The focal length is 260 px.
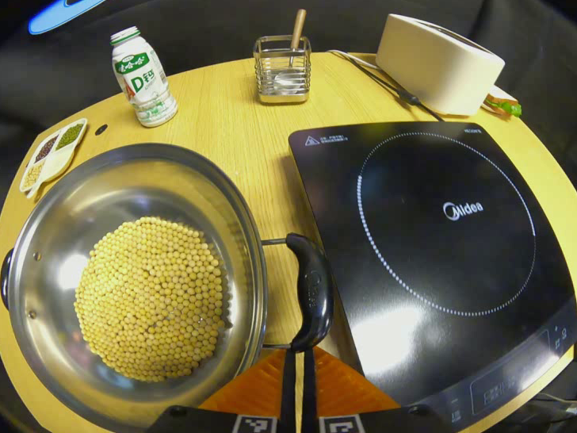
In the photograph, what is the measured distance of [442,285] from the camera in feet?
0.51

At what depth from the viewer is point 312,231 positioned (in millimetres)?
241

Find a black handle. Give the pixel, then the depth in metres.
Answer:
(311, 290), 0.119 metres

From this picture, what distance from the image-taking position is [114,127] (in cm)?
35.4

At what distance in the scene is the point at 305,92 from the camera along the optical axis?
32.6cm

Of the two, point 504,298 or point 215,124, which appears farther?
point 215,124

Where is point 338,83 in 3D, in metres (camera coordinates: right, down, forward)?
(0.082, -0.264, 0.380)

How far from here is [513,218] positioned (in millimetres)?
179

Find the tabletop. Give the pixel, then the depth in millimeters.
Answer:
(237, 136), 316 millimeters

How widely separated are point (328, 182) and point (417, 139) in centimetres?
11.8

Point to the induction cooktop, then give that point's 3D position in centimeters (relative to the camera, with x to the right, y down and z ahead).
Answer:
(433, 253), at (11.1, 3.0, 16.9)

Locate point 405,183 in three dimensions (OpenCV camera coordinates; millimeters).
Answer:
(100, -34, 200)

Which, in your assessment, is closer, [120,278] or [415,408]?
[415,408]

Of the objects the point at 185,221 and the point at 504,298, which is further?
the point at 185,221

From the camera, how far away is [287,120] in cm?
32.8

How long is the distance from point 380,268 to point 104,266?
0.870 ft

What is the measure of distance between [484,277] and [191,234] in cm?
26.5

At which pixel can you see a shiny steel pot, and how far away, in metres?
(132, 293), 0.200 metres

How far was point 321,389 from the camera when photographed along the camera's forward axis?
82mm

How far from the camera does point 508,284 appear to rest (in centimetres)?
15.0

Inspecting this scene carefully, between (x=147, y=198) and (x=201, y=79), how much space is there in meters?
0.34
